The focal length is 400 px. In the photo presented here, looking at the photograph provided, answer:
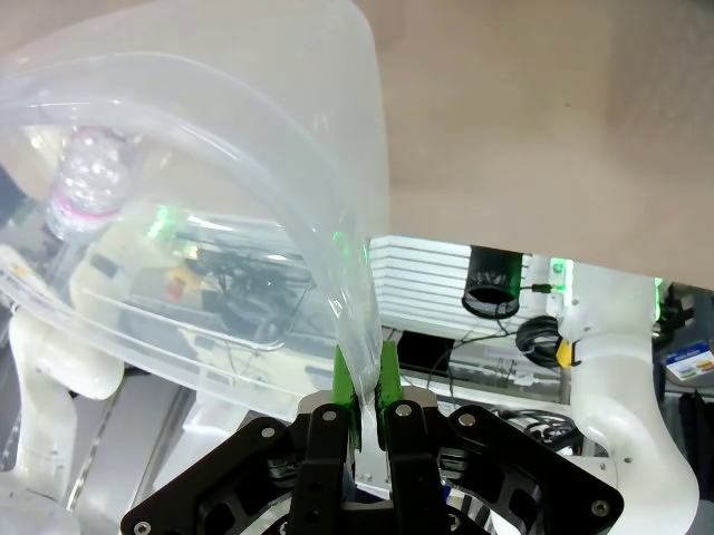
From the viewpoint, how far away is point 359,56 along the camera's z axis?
0.769 ft

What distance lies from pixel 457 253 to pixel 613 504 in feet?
1.877

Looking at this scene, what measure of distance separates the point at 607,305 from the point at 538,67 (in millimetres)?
329

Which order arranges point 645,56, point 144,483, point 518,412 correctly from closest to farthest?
1. point 645,56
2. point 518,412
3. point 144,483

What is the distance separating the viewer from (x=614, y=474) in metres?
0.329

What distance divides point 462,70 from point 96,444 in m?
3.546

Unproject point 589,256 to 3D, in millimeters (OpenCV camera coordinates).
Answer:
(217, -18, 336)

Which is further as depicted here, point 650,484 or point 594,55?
point 650,484

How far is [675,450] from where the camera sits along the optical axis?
0.314 metres

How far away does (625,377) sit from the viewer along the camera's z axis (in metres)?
0.370

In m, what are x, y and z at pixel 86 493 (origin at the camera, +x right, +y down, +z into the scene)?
(-2.131, 1.709, 2.341)

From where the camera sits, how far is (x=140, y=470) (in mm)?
2594

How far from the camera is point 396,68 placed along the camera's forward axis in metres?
0.247

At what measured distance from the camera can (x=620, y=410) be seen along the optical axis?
0.353m

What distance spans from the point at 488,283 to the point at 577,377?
0.175m

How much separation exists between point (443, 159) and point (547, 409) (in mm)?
680

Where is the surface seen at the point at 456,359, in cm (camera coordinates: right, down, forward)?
(22.1, 18.6, 87.4)

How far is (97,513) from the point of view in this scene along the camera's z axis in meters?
2.274

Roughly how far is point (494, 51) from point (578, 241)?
19.1 cm

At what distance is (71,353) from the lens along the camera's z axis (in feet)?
1.751

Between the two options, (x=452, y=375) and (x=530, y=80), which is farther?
(x=452, y=375)

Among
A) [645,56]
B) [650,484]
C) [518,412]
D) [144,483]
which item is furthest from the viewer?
[144,483]

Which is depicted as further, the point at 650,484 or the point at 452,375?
the point at 452,375
